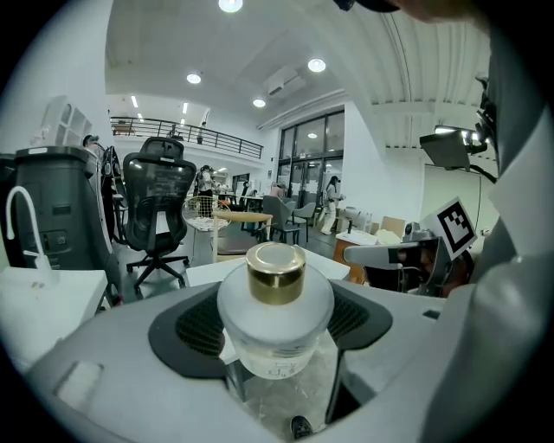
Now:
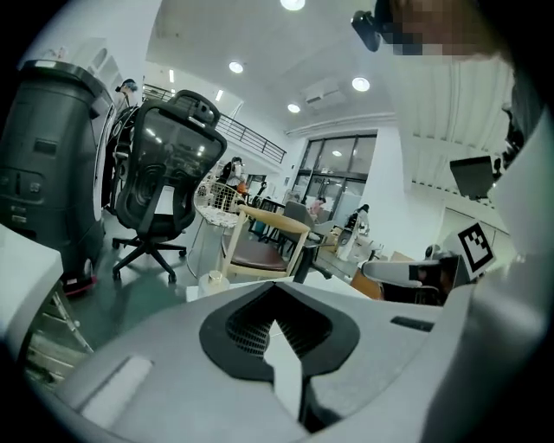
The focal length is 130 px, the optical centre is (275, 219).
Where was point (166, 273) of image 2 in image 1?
[176, 279]
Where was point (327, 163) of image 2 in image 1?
[305, 147]
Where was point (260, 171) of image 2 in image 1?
[242, 171]
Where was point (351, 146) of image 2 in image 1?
[323, 126]
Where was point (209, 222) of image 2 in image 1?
[199, 230]
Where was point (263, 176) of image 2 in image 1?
[247, 175]
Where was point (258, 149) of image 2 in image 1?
[235, 150]
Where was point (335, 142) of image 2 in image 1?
[307, 125]
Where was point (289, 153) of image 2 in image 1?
[266, 147]
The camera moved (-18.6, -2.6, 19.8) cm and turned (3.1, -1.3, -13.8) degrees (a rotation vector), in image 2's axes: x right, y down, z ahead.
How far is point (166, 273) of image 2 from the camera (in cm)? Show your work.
In image 1: (176, 279)
Lens distortion: too large to triangulate
Depth by eye ≈ 76.3 cm
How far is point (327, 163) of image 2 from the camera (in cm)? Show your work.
In image 1: (305, 147)
Lens distortion: too large to triangulate
Depth by eye ≈ 495.3 cm
